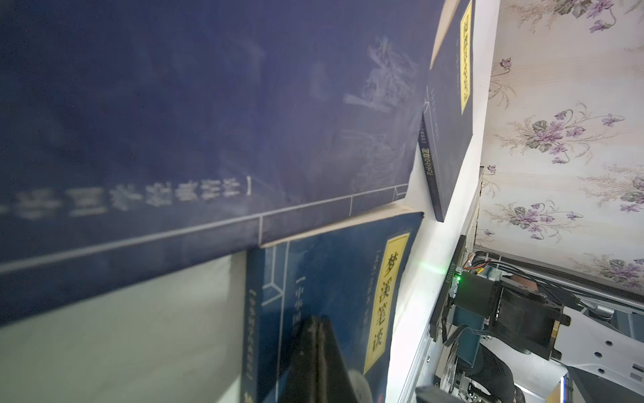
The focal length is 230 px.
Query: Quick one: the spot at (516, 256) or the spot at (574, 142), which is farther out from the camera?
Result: the spot at (516, 256)
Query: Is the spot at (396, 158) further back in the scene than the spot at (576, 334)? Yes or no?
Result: no
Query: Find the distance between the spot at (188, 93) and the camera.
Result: 4.5 cm
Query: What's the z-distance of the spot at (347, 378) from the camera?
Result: 6.3 cm
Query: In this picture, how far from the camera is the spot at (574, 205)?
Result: 53.6 cm
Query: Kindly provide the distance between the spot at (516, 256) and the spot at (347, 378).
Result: 87.6 cm
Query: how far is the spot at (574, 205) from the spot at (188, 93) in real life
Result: 80.4 cm
